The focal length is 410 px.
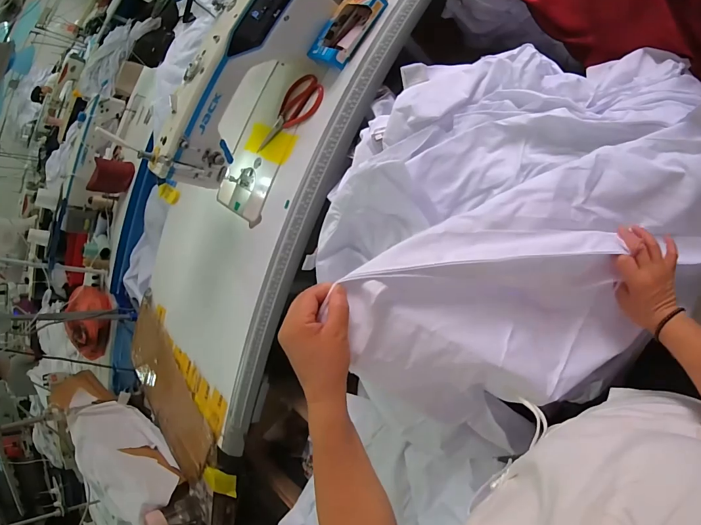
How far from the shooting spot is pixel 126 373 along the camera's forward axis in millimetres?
1427

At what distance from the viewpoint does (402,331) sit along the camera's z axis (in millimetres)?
410

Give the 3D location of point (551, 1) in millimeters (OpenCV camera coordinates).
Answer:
(376, -584, 661)

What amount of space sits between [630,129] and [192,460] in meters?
1.226

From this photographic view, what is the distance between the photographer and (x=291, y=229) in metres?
0.753

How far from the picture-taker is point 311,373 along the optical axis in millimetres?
362

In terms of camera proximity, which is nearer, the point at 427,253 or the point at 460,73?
the point at 427,253

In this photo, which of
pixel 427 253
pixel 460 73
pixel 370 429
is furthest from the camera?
pixel 370 429

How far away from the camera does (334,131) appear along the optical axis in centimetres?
71.9

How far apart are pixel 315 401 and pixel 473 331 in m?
0.182

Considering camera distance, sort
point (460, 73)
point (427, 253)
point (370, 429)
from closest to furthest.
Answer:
point (427, 253)
point (460, 73)
point (370, 429)

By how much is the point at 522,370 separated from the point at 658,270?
212 mm

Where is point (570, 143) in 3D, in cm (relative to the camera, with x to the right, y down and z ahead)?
(31.9, -19.1, 52.6)

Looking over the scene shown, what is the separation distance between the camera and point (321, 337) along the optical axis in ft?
1.179

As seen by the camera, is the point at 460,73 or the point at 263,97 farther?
the point at 263,97

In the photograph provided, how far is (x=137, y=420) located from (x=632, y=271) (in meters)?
1.299

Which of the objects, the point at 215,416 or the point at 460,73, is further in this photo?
the point at 215,416

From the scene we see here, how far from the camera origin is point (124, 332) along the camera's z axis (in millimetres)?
1387

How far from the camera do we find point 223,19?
612 millimetres

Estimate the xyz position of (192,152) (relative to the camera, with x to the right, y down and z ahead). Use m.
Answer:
(-0.295, -0.199, 0.678)

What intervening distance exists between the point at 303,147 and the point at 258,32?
24.5 cm

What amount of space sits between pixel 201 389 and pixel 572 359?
0.829 meters

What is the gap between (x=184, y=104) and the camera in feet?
2.115
